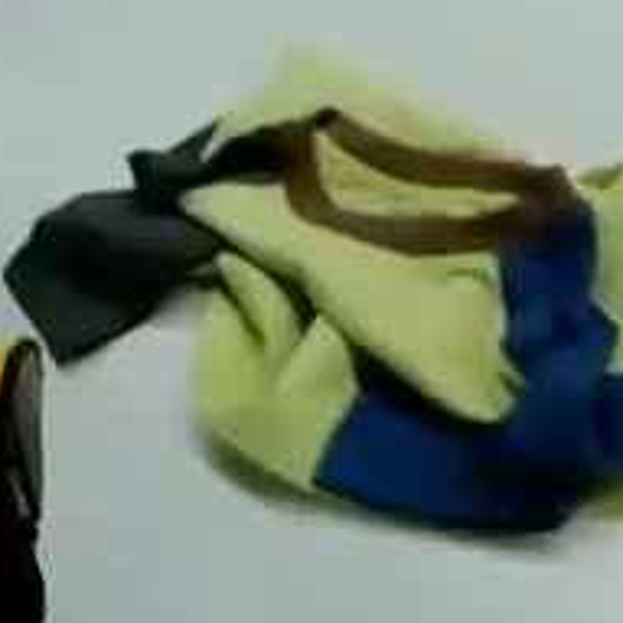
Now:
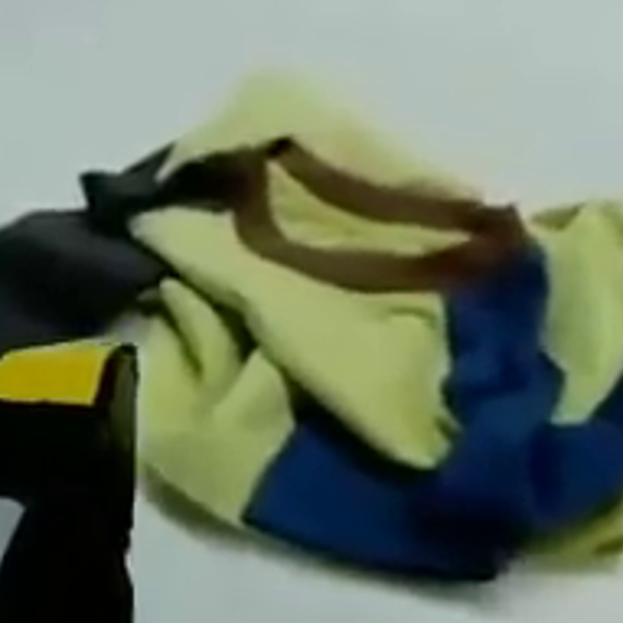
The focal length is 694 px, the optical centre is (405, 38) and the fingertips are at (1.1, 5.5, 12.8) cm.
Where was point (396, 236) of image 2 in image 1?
[447, 199]
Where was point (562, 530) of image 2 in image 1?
out of view
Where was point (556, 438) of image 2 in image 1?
[613, 388]
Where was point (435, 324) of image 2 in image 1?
[490, 284]
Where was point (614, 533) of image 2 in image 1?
out of view
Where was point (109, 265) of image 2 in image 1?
[160, 243]
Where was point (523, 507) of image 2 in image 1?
[588, 457]
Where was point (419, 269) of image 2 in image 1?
[472, 230]
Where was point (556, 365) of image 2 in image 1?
[609, 318]
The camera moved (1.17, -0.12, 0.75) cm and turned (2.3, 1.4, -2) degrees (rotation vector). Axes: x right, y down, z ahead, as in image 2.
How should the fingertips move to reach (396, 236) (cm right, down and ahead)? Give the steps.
In image 1: (447, 199)
Lens distortion: small
Without the rotation = (447, 199) rotated by (-2.3, -1.4, 2) degrees = (424, 230)
Disparity in x = 424 - 396 = 28 px
Pixels from centre = 424 - 405 = 19 px
Depth = (focal length * move right - pixels from centre * move ahead) / disparity = (694 * 1.17 - 19 * 0.75) / 28 = (811.98 - 14.25) / 28 = 797.73 / 28 = 28.5 cm
Right of the camera: about -0.4 cm
Down from the camera: about 8.4 cm
Offset = (right, down, depth) - fingertips = (-0.4, 8.4, 28.5) - (1.1, 5.5, 12.8) = (-1.5, 2.9, 15.7) cm
Would closing now pinch that exact spot? no
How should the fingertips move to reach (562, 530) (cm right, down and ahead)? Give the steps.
In image 1: out of view, so can't triangulate
Depth by eye: about 16.9 cm
Right of the camera: about 4.8 cm
Down from the camera: about 15.0 cm
Offset = (right, down, depth) - fingertips = (4.8, 15.0, 16.9) - (1.1, 5.5, 12.8) = (3.7, 9.5, 4.1) cm
Would closing now pinch that exact spot? no
